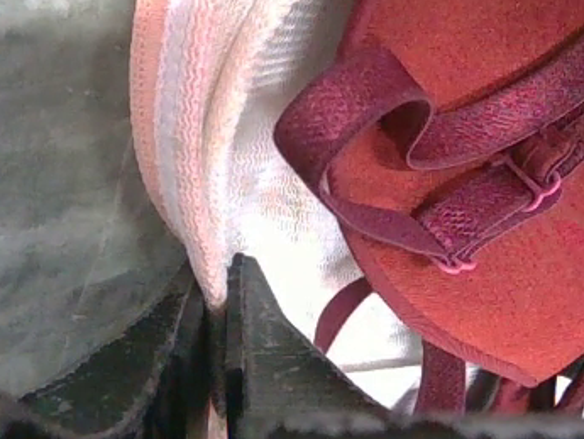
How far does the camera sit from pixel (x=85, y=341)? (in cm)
approximately 14.1 cm
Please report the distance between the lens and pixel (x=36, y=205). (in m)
approximately 0.122 m
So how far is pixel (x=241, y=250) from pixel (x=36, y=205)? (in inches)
approximately 1.8 in
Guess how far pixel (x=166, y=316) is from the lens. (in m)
approximately 0.106 m
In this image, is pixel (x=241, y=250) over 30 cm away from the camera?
no
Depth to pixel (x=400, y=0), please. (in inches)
approximately 4.8 in
